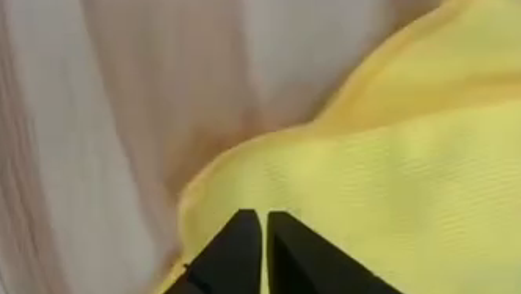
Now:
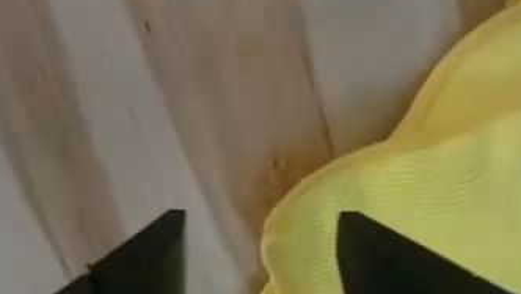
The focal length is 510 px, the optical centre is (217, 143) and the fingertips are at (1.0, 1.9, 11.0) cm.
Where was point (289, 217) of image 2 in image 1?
[209, 186]
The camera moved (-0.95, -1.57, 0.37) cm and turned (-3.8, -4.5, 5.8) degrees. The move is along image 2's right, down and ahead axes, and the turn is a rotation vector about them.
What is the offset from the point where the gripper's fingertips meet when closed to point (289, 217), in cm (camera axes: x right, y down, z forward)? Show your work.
Match in image 1: (209, 186)
Lens distortion: small
Without the rotation = (209, 186) rotated by (3.8, 4.5, -5.8) degrees = (252, 151)
Disparity in y = 151 - 217 = -66 px
Pixels from centre = 151 - 143 = 8 px
Depth = (focal length · move down - pixels from centre · move ahead) / disparity = (510 · (-1.57) - 8 · 0.37) / (-66) = (-800.7 - 2.96) / (-66) = -803.66 / (-66) = 12.2 cm
Right of the camera = (x - centre x) · depth / focal length = (289 - 217) · 12.2 / 510 = 1.7 cm
Down from the camera = (y - centre y) · depth / focal length = (217 - 143) · 12.2 / 510 = 1.8 cm
From the fingertips = (right, down, depth) - fingertips = (1.7, 1.8, 12.2) - (1.0, 1.9, 11.0) = (0.7, -0.1, 1.2) cm
Would closing now pinch that exact spot? maybe
